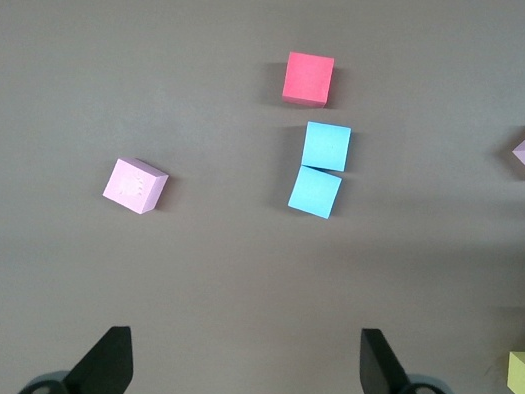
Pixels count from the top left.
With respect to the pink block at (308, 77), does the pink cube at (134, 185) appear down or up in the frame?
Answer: down
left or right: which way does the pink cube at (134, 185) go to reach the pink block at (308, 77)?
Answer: right
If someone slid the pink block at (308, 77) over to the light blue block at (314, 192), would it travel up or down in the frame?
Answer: down
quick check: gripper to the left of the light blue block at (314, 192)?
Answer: yep
